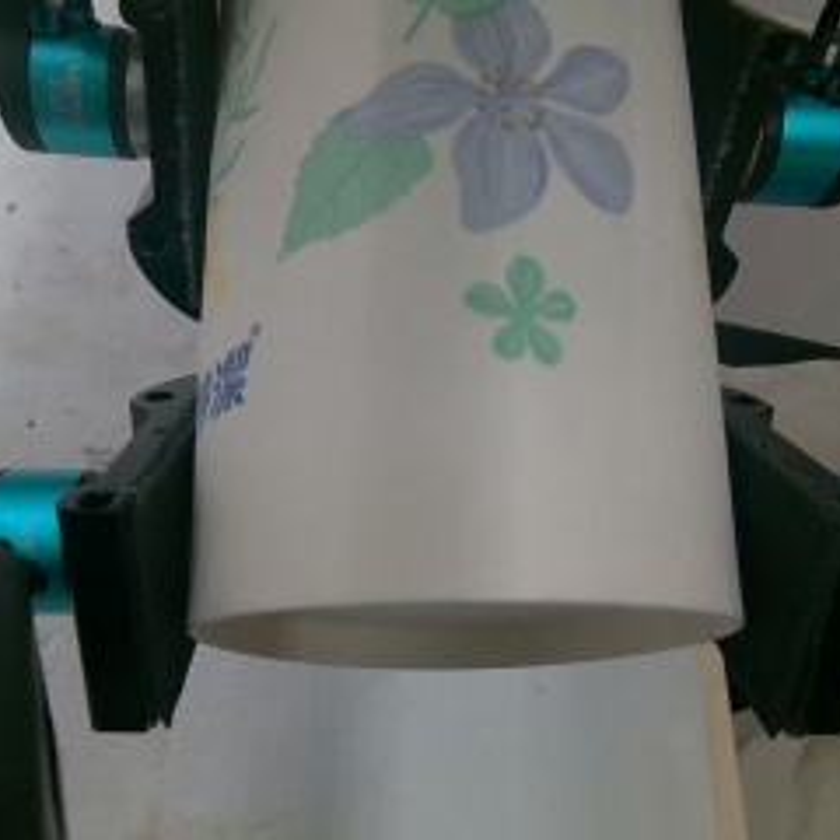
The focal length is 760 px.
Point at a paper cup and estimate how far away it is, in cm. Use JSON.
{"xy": [474, 435], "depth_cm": 5.4}
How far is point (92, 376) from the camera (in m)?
0.210
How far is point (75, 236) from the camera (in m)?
0.224
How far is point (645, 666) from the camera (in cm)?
20.3
